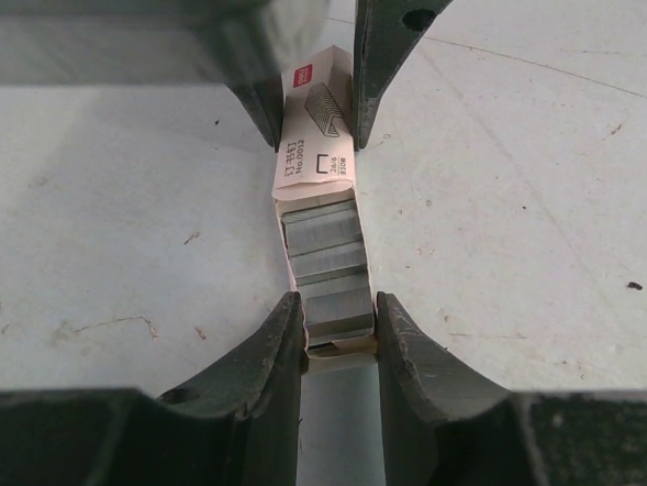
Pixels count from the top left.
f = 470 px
distance from camera to the point at x=389, y=9? (in centimeters)

10.6

What's the range from the camera to the point at x=459, y=88? (in centimeters)

19.0

Can you tell if the point at x=134, y=148 is more than 30 cm away from the camera? Yes or no?

No.

At what distance from the camera does the point at x=299, y=201 appear? (in centimeters)

16.1

Guess how far the point at x=406, y=217 is from the lens. (in centimeters)

17.0

From this vantage point, how far off is the point at x=268, y=441? (in centimeters)

7.2

From where this photo was taken, how far away is the point at x=111, y=335? (in centimeters)

17.0

